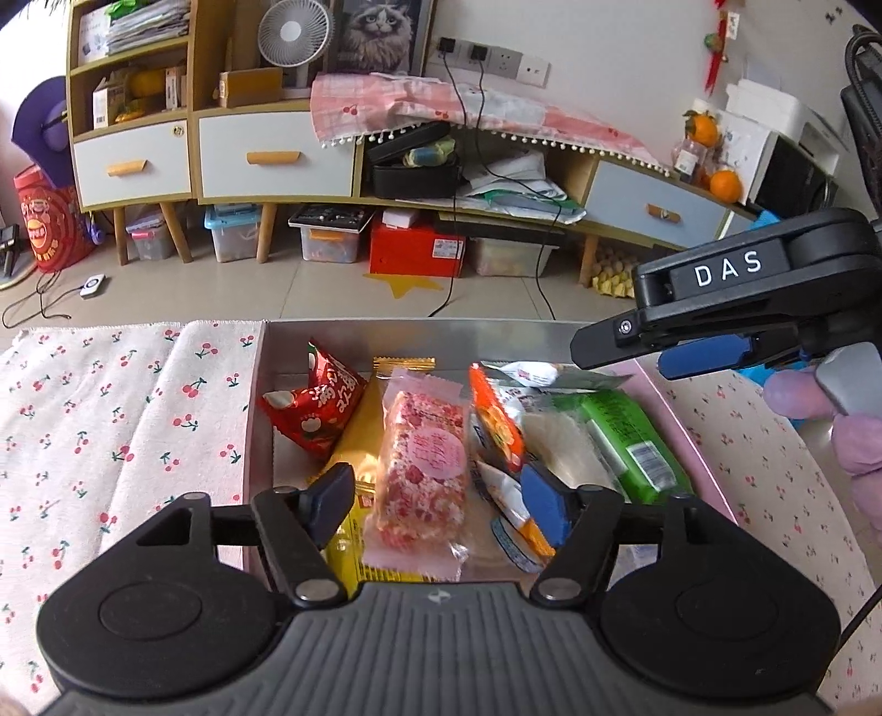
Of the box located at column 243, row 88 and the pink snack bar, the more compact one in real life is the pink snack bar.
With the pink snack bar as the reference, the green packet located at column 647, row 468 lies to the right in the picture.
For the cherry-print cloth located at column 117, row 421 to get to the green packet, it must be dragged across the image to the right.
